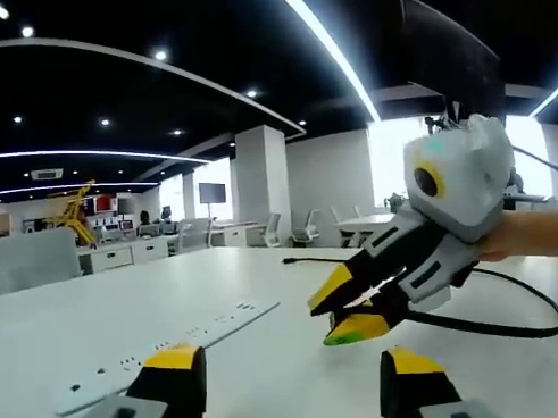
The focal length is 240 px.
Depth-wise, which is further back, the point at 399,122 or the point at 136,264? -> point at 399,122
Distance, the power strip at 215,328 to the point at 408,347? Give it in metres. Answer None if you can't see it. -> 0.20
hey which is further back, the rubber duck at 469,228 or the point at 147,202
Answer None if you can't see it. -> None
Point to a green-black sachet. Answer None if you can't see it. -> None
